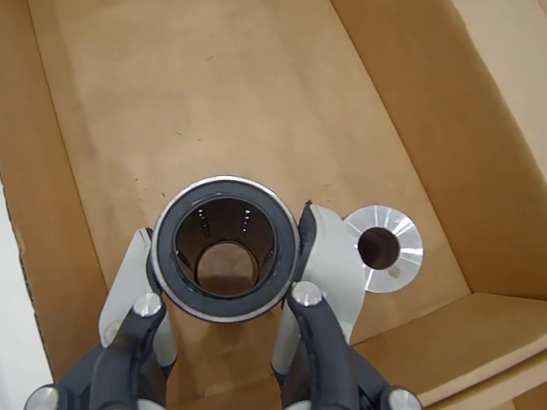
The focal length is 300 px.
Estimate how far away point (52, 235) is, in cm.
14.1
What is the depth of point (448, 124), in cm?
14.5
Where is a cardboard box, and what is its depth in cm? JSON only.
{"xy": [351, 61], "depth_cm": 18.8}
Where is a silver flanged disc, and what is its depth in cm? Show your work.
Position in the image: (387, 239)
Edges: (375, 204), (400, 288)
Span in pixels = √((400 - 375)² + (288 - 204)²) = 88 px
Actual span ≈ 3.7 cm
Depth = focal length · actual span / span in pixels = 300 · 3.7 / 88 = 12.6 cm
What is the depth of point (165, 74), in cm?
19.3
